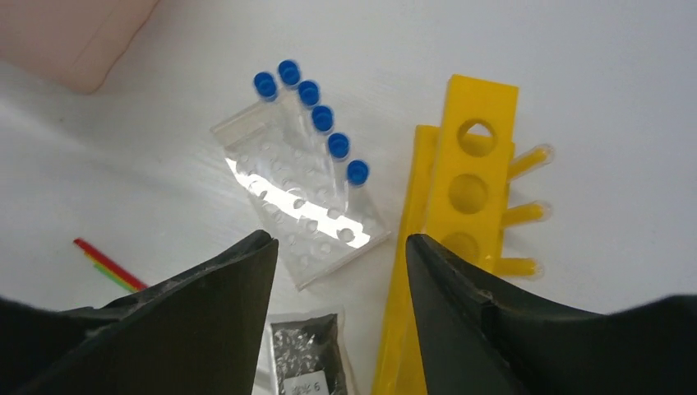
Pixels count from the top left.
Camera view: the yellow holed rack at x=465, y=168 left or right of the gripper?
right
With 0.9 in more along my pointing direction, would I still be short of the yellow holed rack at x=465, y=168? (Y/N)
Y
